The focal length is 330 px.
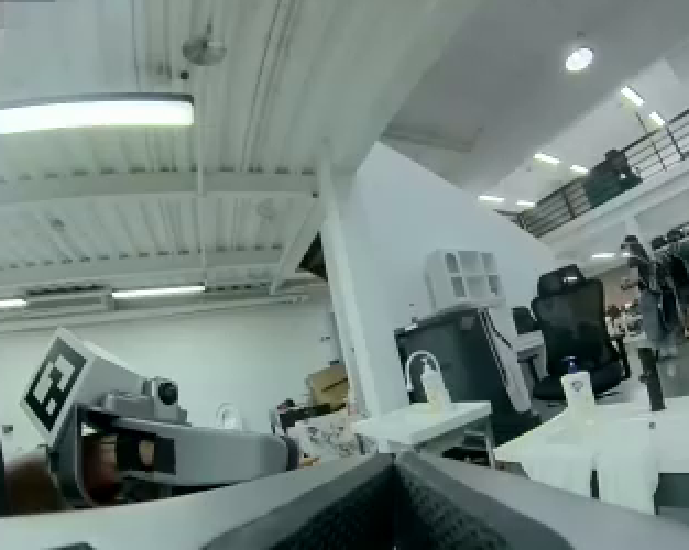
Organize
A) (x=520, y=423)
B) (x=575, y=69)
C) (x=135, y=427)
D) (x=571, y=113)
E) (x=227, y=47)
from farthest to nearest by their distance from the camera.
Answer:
1. (x=571, y=113)
2. (x=575, y=69)
3. (x=520, y=423)
4. (x=227, y=47)
5. (x=135, y=427)

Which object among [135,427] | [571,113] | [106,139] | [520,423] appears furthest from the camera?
[571,113]

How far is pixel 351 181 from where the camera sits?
104.99 inches

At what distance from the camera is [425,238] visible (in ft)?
12.851

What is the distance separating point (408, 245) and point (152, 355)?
418.7cm

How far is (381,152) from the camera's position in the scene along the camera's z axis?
13.887 ft

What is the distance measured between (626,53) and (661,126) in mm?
1493

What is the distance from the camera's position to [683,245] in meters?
3.856

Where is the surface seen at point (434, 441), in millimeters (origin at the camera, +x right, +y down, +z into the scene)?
(378, 727, 1302)

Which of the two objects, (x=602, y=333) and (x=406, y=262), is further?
(x=406, y=262)

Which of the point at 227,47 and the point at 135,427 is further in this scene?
the point at 227,47

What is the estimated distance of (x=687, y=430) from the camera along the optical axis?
47.2 cm

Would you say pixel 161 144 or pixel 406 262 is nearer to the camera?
pixel 161 144

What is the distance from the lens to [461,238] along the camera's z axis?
163.36 inches

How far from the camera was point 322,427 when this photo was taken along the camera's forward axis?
2.079 metres

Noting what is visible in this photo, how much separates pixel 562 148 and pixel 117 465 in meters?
7.955

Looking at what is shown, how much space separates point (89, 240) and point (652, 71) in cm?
920.8

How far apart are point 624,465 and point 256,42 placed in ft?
7.686

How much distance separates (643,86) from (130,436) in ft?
26.355

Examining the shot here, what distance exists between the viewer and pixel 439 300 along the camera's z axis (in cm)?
354.4

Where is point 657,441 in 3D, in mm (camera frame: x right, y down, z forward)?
(709, 385, 506)

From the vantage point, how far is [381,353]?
2.257 m

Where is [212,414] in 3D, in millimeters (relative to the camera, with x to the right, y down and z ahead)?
(-2079, 2116, 4790)
